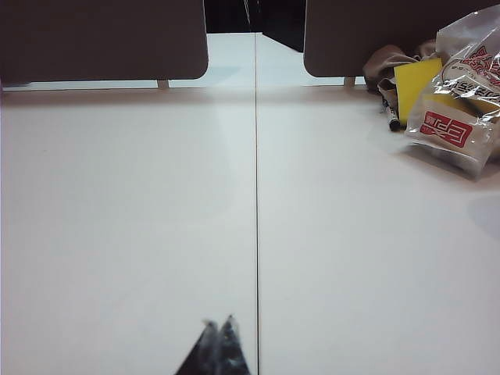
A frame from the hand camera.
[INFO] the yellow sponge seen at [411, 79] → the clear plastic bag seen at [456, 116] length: 15.0 cm
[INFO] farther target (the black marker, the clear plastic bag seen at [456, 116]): the black marker
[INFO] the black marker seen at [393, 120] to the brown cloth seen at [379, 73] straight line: 15.4 cm
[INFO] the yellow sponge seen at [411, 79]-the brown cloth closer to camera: the yellow sponge
